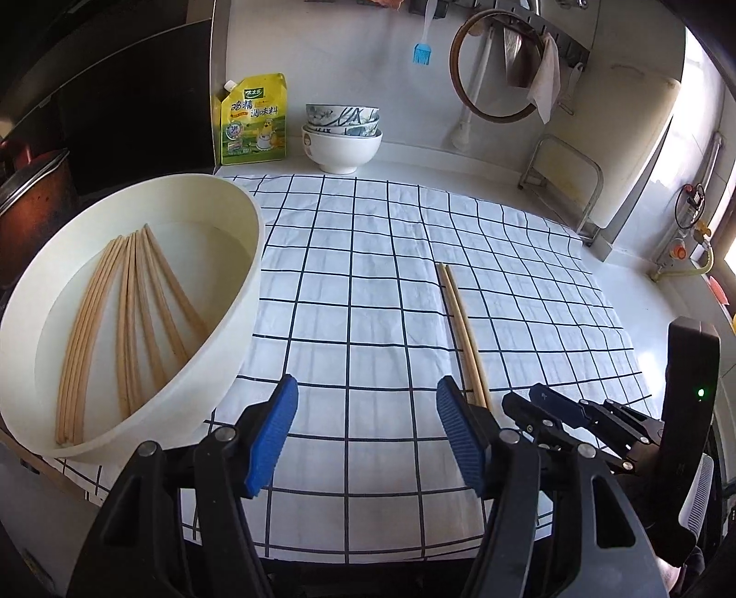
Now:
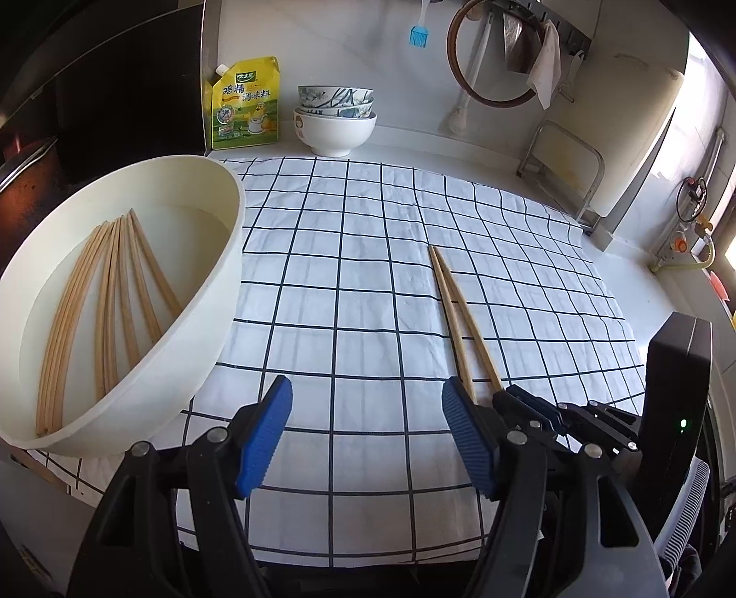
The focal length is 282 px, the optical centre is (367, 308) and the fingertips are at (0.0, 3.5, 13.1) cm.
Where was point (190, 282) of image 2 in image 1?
[209, 298]
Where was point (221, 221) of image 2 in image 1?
[236, 238]
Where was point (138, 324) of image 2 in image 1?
[159, 338]
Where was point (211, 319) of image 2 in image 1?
[236, 335]
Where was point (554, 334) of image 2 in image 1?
[554, 345]
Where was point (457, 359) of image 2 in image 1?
[461, 371]
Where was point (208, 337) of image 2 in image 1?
[230, 352]
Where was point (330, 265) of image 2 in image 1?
[341, 283]
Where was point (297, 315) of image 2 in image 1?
[312, 330]
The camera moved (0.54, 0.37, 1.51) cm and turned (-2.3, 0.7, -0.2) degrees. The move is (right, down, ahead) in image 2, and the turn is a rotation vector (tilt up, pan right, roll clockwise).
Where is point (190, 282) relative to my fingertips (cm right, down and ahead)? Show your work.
In image 1: (209, 298)
Lens distortion: too large to triangulate
Depth ~ 18.2 cm
Right of the camera ~ -13.4 cm
Down from the camera ~ -2.0 cm
From the fingertips = (right, down, depth) - fingertips = (-13.4, -2.0, 18.2) - (0.0, 3.5, 13.1) = (-13.4, -5.5, 5.1) cm
Would the fingertips close on that exact spot? no
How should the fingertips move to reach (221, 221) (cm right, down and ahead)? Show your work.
In image 1: (236, 238)
Lens distortion: too large to triangulate
Depth ~ 22.9 cm
Right of the camera ~ -13.7 cm
Down from the camera ~ -8.2 cm
From the fingertips = (right, down, depth) - fingertips = (-13.7, -8.2, 22.9) - (0.0, 3.5, 13.1) = (-13.7, -11.7, 9.8) cm
Would the fingertips close on that exact spot? no
